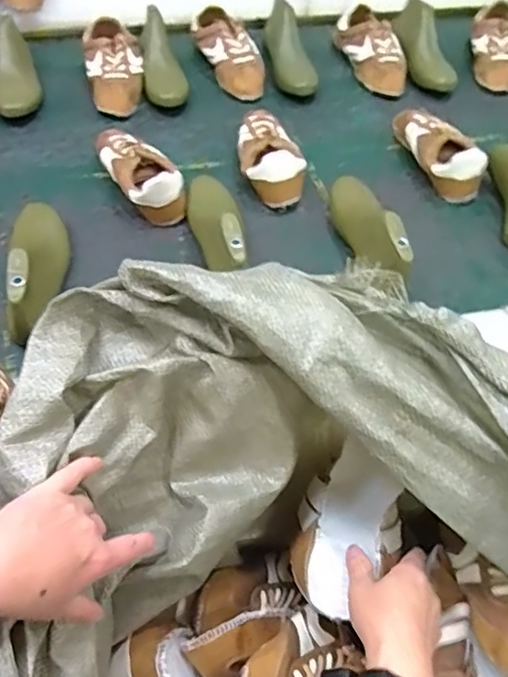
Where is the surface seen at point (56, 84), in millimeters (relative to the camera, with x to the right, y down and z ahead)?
(-381, -472, 1128)

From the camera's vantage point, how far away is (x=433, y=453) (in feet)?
1.29

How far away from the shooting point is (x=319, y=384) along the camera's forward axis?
1.276 ft

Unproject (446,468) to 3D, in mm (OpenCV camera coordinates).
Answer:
(132, 93, 392)

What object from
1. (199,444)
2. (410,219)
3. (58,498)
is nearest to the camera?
(58,498)

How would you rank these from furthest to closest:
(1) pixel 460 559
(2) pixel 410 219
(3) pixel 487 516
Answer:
(2) pixel 410 219 → (1) pixel 460 559 → (3) pixel 487 516

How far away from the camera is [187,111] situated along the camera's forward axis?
1129 millimetres

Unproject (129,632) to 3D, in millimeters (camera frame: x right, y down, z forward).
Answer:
(-104, 248, 429)

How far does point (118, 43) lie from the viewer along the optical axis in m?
1.10

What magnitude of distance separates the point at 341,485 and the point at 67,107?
0.86 m

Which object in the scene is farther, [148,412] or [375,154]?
[375,154]

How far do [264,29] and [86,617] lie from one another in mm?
1207

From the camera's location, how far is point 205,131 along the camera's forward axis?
1115 millimetres

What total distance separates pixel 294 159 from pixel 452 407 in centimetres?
63.9

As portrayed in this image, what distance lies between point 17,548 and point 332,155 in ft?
3.08

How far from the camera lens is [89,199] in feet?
3.05

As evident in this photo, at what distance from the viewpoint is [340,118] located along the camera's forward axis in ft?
3.76

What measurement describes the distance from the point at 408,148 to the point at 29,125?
26.15 inches

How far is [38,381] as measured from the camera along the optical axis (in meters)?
0.38

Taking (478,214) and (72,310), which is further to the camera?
(478,214)

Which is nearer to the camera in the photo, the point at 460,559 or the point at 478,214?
the point at 460,559

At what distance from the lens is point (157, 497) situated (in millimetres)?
456

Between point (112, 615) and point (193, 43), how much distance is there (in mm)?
1140
